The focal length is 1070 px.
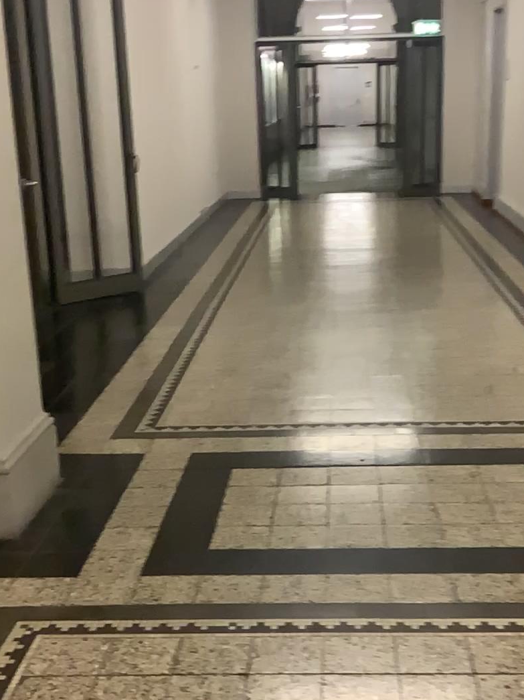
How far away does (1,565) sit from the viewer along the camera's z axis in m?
3.57

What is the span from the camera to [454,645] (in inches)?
115

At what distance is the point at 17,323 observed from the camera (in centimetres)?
404

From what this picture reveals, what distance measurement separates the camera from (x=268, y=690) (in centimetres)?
274

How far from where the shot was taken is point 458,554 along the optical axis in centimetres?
349

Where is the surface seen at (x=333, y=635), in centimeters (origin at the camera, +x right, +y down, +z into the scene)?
(20, 81, 302)

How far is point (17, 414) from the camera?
4.08 metres

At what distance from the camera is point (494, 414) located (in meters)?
4.87

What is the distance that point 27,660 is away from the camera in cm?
293

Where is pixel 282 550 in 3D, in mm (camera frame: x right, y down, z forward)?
(71, 672, 3586)

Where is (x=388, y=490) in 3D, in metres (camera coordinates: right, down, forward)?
(0.48, 0.53, 4.07)

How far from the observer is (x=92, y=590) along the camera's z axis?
11.0ft
